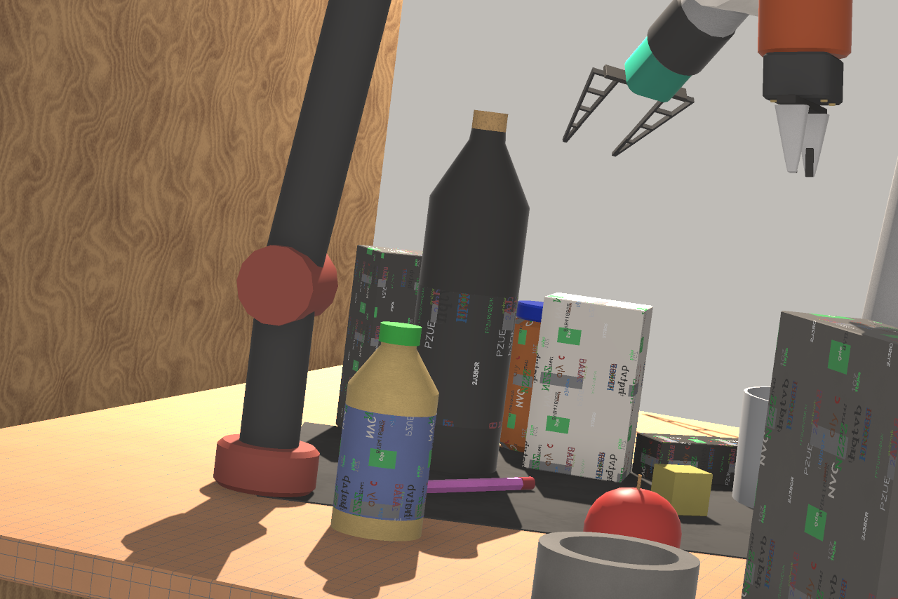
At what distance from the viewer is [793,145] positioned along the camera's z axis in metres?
1.491

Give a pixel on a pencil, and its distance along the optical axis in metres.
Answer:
(480, 485), 1.734 metres

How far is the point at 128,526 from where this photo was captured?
4.738 feet

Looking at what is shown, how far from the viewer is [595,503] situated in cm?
147.4

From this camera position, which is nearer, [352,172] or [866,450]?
[866,450]

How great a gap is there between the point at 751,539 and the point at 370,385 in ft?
0.960

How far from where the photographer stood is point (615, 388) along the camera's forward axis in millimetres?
1866

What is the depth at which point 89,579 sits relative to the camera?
1.347 m

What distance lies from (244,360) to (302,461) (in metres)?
0.604

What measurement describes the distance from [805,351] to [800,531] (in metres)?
0.114

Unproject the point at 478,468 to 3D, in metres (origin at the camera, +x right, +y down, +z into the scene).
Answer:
(0.025, 0.146, 1.822)

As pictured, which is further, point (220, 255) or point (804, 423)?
point (220, 255)

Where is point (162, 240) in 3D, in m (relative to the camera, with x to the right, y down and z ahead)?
(-0.270, -0.056, 1.988)

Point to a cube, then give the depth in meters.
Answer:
[683, 487], 1.745 meters

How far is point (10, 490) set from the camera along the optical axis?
4.969ft

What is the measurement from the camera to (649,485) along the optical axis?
6.156ft

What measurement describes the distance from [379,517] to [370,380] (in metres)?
0.097

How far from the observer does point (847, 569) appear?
1.266m
